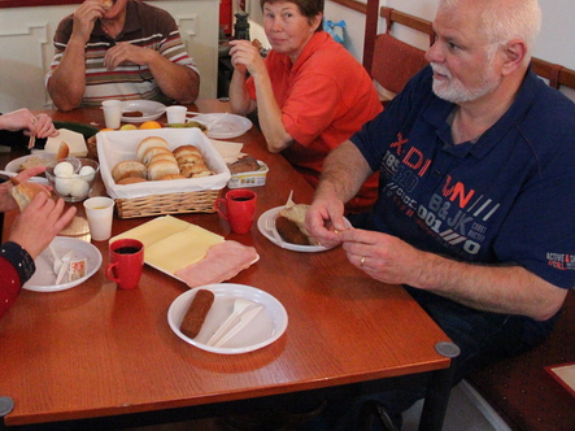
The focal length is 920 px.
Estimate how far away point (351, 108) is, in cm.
263.5
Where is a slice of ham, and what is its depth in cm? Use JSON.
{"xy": [218, 264], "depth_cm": 189.6}
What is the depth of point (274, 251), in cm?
198.4
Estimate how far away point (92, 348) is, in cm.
168.5
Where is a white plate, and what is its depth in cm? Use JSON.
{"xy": [223, 309], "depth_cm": 179.2}
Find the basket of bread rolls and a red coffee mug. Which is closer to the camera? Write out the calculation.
Basket of bread rolls: pixel (161, 172), depth ≈ 217.2 cm
Red coffee mug: pixel (126, 262), depth ≈ 181.7 cm
Depths: 181.7 < 217.2
Closer: red coffee mug
